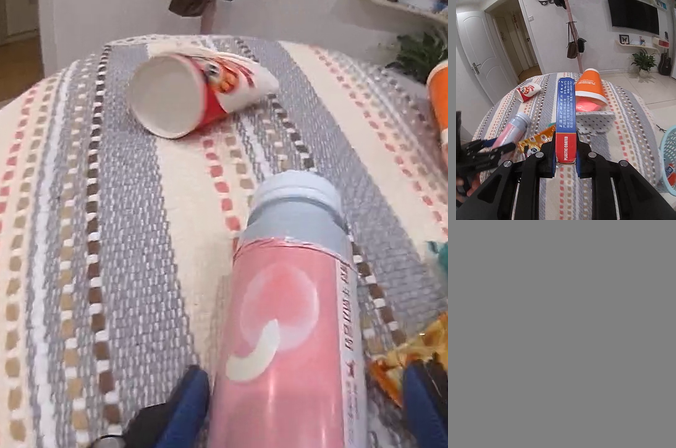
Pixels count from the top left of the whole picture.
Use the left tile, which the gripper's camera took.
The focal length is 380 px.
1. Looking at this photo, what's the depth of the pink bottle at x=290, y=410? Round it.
~9 centimetres
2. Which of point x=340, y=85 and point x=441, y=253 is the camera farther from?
Point x=340, y=85
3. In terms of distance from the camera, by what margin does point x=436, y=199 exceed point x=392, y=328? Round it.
~6 centimetres
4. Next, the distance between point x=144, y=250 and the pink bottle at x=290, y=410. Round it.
~11 centimetres
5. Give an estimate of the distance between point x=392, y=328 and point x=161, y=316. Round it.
~10 centimetres
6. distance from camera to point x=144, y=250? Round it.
~17 centimetres
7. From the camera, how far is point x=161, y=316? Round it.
~15 centimetres
